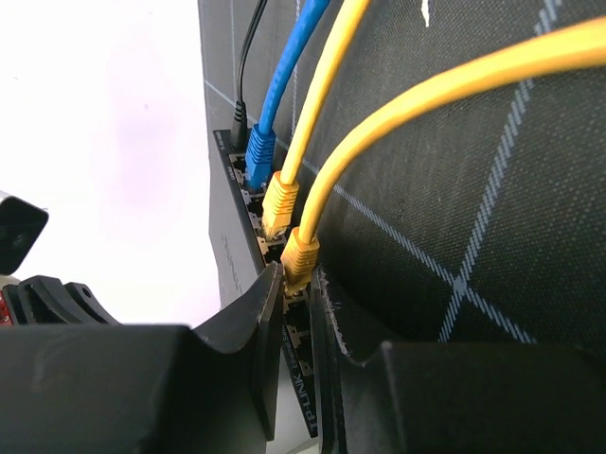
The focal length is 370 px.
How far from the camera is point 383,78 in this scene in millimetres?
99

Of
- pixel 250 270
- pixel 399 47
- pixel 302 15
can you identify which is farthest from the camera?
pixel 250 270

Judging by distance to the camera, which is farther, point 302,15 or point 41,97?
point 41,97

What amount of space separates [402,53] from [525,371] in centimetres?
8.1

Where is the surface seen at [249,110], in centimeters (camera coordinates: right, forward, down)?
(-3.3, 22.0, -6.9)

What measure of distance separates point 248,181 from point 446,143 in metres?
0.11

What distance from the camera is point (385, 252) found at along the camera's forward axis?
0.11 m

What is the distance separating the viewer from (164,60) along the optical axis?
1.204ft

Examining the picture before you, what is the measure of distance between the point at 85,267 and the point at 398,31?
461 millimetres

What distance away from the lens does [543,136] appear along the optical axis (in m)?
0.06

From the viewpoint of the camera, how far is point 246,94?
0.720 feet

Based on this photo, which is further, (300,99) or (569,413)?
(300,99)

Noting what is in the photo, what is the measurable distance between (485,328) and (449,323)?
1.1cm

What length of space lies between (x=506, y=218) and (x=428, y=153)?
0.03 meters

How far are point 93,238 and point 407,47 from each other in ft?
1.43

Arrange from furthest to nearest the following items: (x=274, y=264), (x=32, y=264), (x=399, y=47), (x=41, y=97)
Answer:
(x=32, y=264), (x=41, y=97), (x=274, y=264), (x=399, y=47)

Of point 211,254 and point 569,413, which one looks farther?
point 211,254

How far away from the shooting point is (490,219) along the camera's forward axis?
7.5 centimetres

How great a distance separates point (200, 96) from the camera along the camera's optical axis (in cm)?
39.6

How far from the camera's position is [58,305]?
0.18 metres

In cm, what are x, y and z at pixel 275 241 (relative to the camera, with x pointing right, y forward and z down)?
(-1.3, 16.4, 0.7)

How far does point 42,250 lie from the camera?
412mm

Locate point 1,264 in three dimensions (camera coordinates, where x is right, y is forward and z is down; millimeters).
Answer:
(-171, 207, 21)
